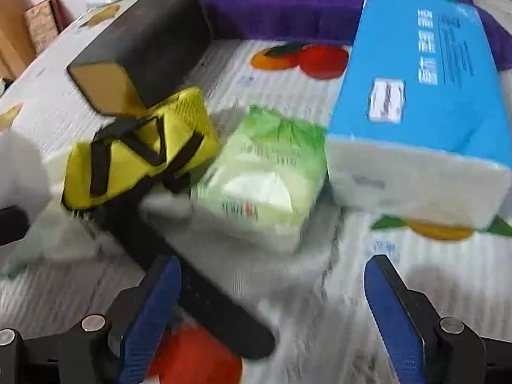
Q1. In a list sorted by increasing x-coordinate, would an object exactly at the image centre come after or before the blue tissue pack?
A1. before

Q2. Which side of the frame, right or left, would you cut away to lose the blue tissue pack while keeping the small green packet @ (261, 188)?
A2. right

